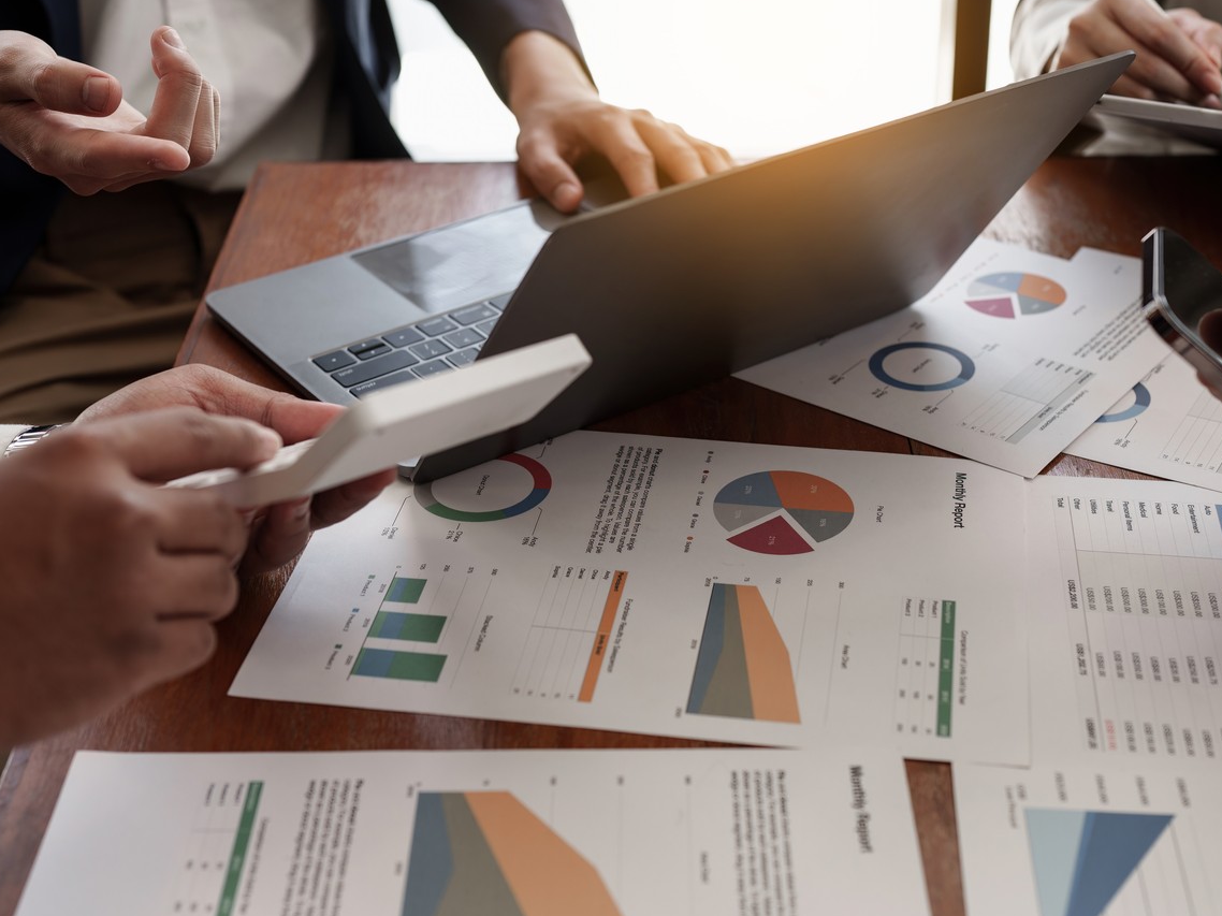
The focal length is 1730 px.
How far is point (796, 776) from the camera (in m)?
0.547
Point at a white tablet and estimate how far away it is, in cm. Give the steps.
Location: (405, 422)
Endpoints: (174, 489), (591, 357)
Span in pixels = √((591 − 174)² + (489 − 357)²) = 437 px
Real span ≈ 12.9 cm
Distance = focal length × real span ÷ span in pixels = 1730 × 12.9 ÷ 437 = 51.1 cm
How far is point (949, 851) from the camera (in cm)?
52.4
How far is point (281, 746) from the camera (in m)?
0.561
